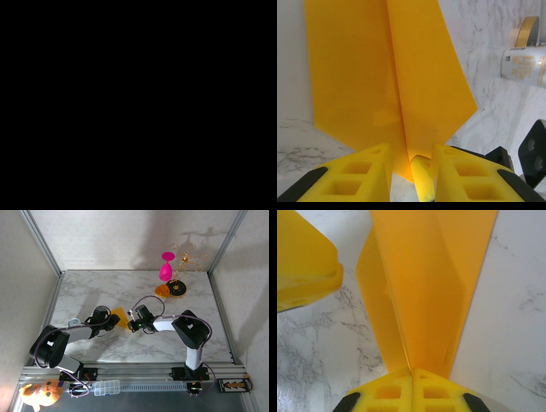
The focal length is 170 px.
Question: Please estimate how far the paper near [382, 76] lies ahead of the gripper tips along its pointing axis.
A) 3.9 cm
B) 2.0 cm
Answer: A

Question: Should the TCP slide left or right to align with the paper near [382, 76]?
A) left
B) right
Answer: A

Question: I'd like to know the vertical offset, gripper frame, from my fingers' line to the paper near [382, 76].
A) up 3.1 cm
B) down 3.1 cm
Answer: A

